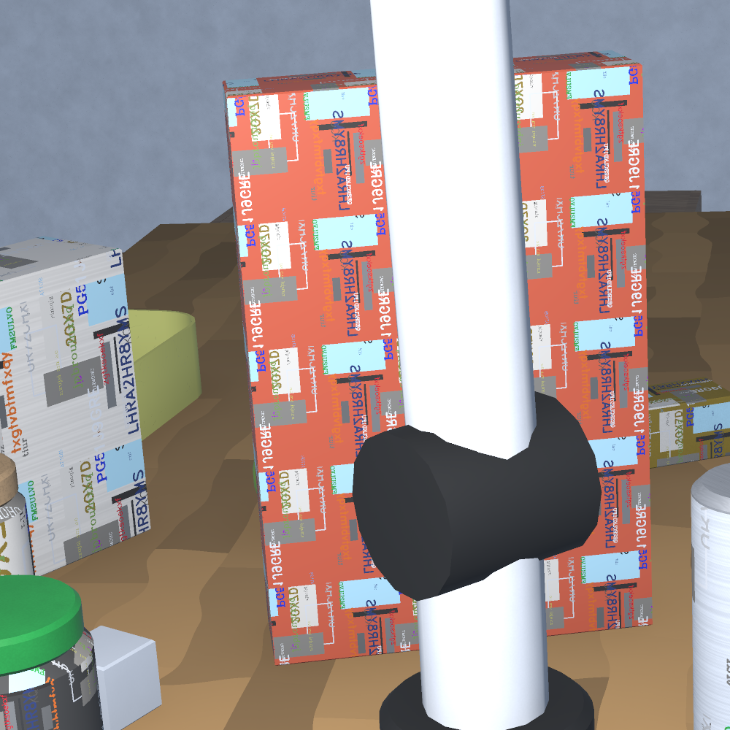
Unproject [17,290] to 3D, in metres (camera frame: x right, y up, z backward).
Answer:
(-0.184, 0.039, -0.959)

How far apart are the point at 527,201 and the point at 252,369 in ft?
0.485

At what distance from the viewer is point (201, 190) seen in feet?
12.621

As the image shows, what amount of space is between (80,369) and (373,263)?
243 millimetres

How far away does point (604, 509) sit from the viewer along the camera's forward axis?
34.34 inches

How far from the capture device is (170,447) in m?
1.197

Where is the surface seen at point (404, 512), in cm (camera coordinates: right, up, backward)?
(1.5, -5.8, -70.5)

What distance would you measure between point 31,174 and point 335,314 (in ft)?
10.511

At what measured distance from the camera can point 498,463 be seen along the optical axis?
2.284 ft

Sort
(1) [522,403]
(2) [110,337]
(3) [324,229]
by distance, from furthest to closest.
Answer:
(2) [110,337], (3) [324,229], (1) [522,403]

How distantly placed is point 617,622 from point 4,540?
11.82 inches

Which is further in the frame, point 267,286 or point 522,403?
point 267,286

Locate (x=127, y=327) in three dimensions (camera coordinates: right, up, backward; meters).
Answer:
(-0.134, 0.021, -1.020)

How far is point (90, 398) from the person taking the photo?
100.8cm

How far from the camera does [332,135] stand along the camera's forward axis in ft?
2.643

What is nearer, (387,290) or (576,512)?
(576,512)

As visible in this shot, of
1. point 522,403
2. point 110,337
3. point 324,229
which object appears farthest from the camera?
point 110,337

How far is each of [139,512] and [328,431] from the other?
0.786 ft

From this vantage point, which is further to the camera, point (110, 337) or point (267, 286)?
point (110, 337)

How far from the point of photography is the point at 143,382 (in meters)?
1.212

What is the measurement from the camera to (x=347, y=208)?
0.816m

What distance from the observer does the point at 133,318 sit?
1.336 metres

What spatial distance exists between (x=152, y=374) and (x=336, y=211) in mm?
436
